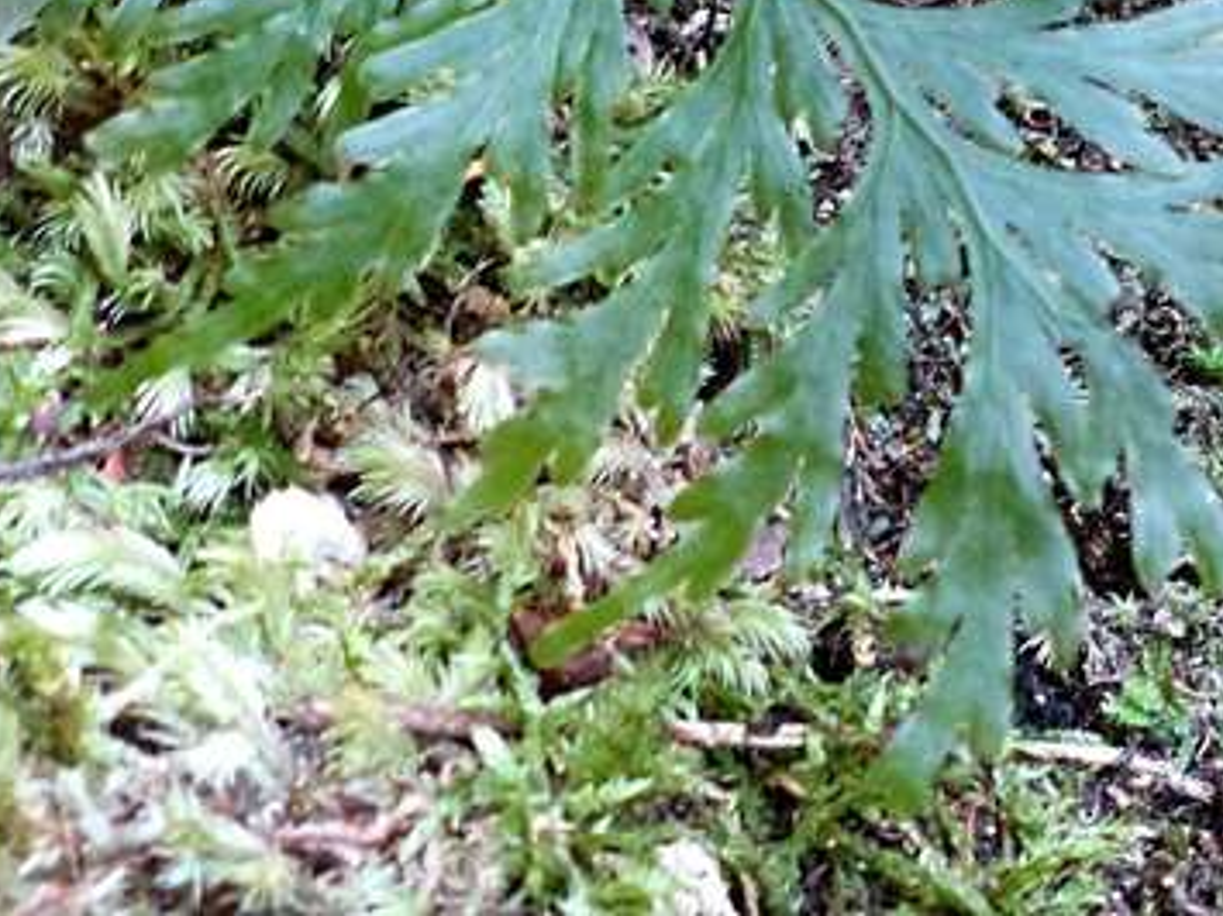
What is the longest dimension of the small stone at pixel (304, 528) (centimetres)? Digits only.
1.6
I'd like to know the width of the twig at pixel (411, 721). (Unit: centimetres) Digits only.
0.4
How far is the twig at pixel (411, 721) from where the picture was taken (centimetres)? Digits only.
36.9
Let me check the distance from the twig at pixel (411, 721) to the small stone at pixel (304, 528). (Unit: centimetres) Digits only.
3.3
